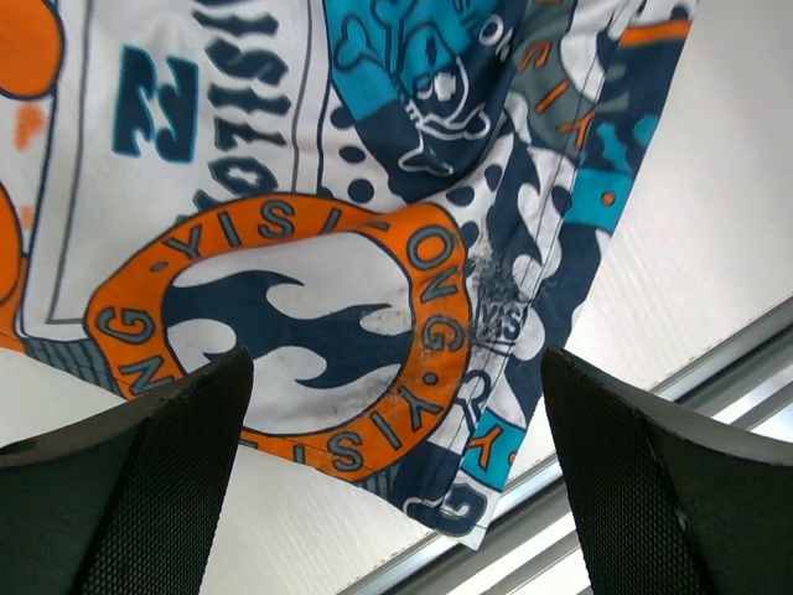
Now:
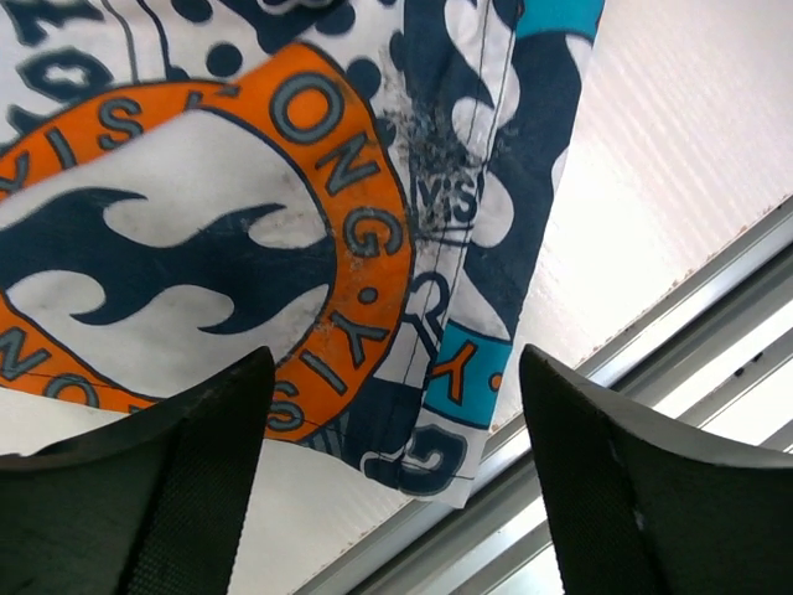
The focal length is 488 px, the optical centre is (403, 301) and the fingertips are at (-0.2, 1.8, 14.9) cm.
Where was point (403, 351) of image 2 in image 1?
[451, 425]
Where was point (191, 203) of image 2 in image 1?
[332, 294]
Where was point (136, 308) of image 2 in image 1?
[254, 356]
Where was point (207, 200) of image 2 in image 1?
[345, 294]
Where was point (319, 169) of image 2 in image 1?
[421, 285]
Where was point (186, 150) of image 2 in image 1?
[338, 256]
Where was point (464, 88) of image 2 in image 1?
[524, 248]
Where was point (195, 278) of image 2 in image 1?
[307, 343]
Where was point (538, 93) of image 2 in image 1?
[572, 262]
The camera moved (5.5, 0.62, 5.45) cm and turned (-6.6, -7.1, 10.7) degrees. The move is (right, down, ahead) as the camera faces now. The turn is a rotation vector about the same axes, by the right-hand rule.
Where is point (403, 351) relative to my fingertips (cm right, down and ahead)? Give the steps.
In image 1: (451, 425)
Lens distortion: small
Without the rotation = (451, 425) rotated by (6.6, 7.1, -10.7) degrees = (528, 352)
Shift in x = 528 - 403 = 125 px
Pixels from centre = 528 - 403 = 125 px
Depth = (focal length * move right - pixels from centre * move ahead) / shift = (488 * 5.5 - 125 * 5.45) / 125 = (2684 - 681.25) / 125 = 2002.75 / 125 = 16.0 cm
Right of the camera = (x - centre x) * depth / focal length = (403 - 403) * 16.0 / 488 = 0.0 cm
Down from the camera = (y - centre y) * depth / focal length = (351 - 301) * 16.0 / 488 = 1.6 cm
From the fingertips = (right, down, depth) - fingertips = (0.0, 1.6, 16.0) - (-0.2, 1.8, 14.9) = (0.2, -0.2, 1.1) cm
Between the fingers? maybe
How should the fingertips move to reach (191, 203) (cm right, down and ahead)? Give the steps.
In image 1: (332, 294)
Lens distortion: small
Without the rotation = (332, 294) rotated by (6.6, 7.1, -10.7) degrees = (387, 246)
Shift in x = 387 - 191 = 196 px
Pixels from centre = 387 - 403 = -16 px
Depth = (focal length * move right - pixels from centre * move ahead) / shift = (488 * 5.5 - (-16) * 5.45) / 196 = (2684 - (-87.2)) / 196 = 2771.2 / 196 = 14.1 cm
Right of the camera = (x - centre x) * depth / focal length = (191 - 403) * 14.1 / 488 = -6.1 cm
Down from the camera = (y - centre y) * depth / focal length = (203 - 301) * 14.1 / 488 = -2.8 cm
From the fingertips = (right, down, depth) - fingertips = (-6.1, -2.8, 14.1) - (-0.2, 1.8, 14.9) = (-5.9, -4.6, -0.8) cm
Between the fingers? no
